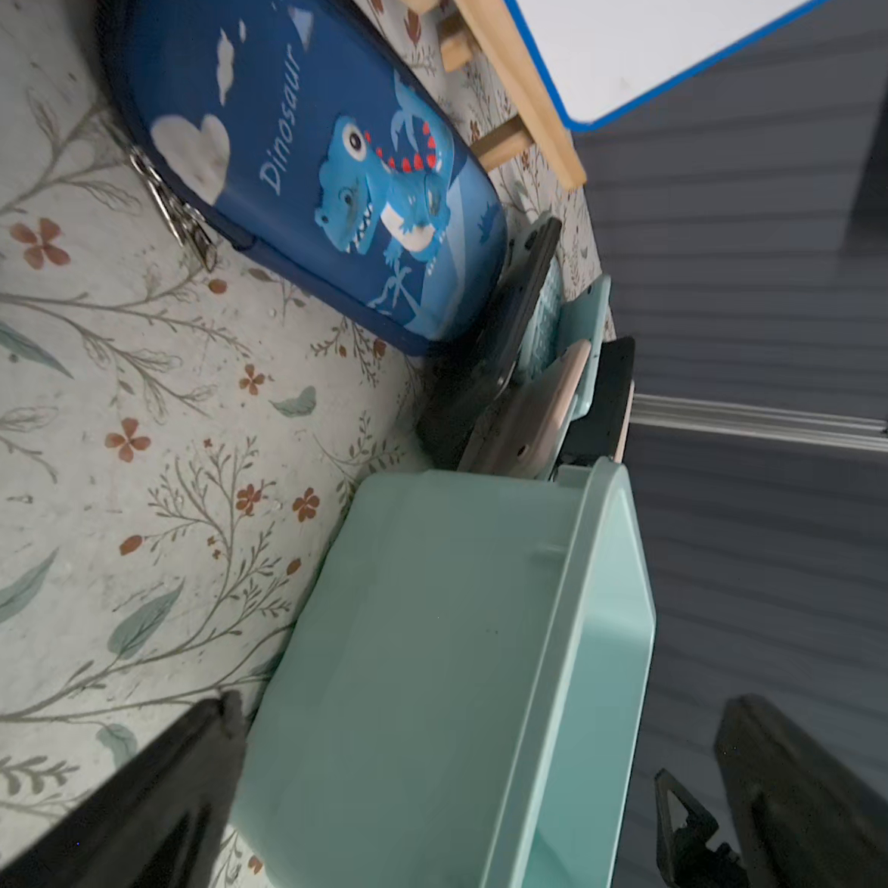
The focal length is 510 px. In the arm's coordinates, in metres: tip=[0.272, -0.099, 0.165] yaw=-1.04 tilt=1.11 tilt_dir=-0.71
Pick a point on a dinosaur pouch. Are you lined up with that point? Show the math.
Dinosaur pouch: at (295, 145)
Going straight down, the gripper lands at: (57, 559)
Gap right in the picture ≈ 0.072 m
Gap up in the picture ≈ 0.131 m
Picture right, in the arm's axes = (cos(yaw), sin(yaw)) = (cos(-1.04), sin(-1.04)) = (0.506, -0.862)
Picture up, in the arm's axes = (-sin(yaw), cos(yaw)) = (0.862, 0.506)
Move = gap right × picture right + gap up × picture up = 0.072 × (0.506, -0.862) + 0.131 × (0.862, 0.506) = (0.149, 0.004) m
New position = tip + move = (0.272, -0.099) + (0.149, 0.004) = (0.421, -0.095) m
Distance to move = √(0.149² + 0.004²) = 0.149 m
Lined up (within 0.02 m)? 0.149 ≥ 0.02, so no
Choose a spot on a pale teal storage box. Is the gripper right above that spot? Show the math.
Pale teal storage box: at (441, 741)
Going straight down, the gripper lands at: (57, 559)
Gap right in the picture ≈ 0.067 m
Gap up in the picture ≈ -0.073 m
Picture right, in the arm's axes = (cos(yaw), sin(yaw)) = (cos(-1.04), sin(-1.04)) = (0.506, -0.862)
Picture up, in the arm's axes = (-sin(yaw), cos(yaw)) = (0.862, 0.506)
Move = gap right × picture right + gap up × picture up = 0.067 × (0.506, -0.862) + (-0.073) × (0.862, 0.506) = (-0.029, -0.095) m
New position = tip + move = (0.272, -0.099) + (-0.029, -0.095) = (0.243, -0.194) m
Distance to move = √((-0.029)² + (-0.095)²) = 0.099 m
Lined up (within 0.02 m)? 0.099 ≥ 0.02, so no
